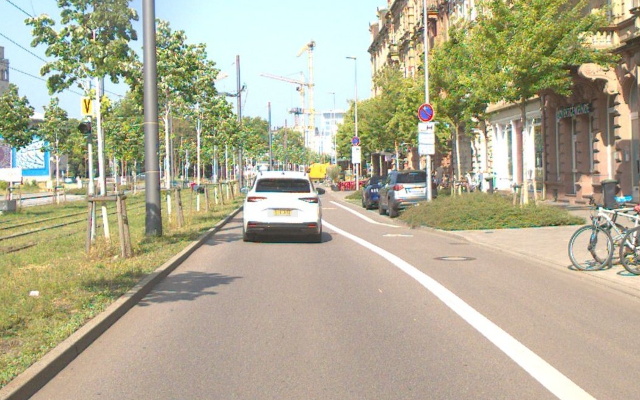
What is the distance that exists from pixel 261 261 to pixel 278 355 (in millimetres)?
9276

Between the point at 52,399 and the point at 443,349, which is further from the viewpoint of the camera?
the point at 443,349

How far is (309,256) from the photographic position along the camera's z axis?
18.7 metres

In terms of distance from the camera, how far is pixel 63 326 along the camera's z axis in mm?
9358

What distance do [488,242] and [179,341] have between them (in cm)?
1354

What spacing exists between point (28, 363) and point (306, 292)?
5.75 m

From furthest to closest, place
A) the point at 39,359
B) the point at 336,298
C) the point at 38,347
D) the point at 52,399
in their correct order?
the point at 336,298
the point at 38,347
the point at 39,359
the point at 52,399

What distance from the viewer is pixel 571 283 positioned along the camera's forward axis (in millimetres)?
13721

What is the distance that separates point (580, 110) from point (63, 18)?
2401 centimetres

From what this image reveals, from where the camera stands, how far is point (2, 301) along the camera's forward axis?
11.9 metres

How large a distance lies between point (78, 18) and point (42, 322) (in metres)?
8.91

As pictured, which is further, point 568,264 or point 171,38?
point 171,38

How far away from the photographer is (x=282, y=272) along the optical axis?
1544 centimetres

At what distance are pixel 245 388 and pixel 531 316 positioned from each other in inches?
182

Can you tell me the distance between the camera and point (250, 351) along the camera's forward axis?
8593 millimetres

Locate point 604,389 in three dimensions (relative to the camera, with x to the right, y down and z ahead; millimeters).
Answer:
(2047, 1303, 7182)

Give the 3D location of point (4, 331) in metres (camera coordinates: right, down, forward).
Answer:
(-3.00, 1.19, 9.36)

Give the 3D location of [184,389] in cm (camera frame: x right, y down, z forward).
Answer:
(-97, 129, 708)

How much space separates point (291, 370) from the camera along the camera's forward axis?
308 inches

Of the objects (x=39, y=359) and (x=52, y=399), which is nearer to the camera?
(x=52, y=399)

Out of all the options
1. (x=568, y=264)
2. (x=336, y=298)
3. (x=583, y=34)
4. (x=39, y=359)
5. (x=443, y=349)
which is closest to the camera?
(x=39, y=359)

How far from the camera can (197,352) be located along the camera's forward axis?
8.55 m

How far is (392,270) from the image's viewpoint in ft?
51.6
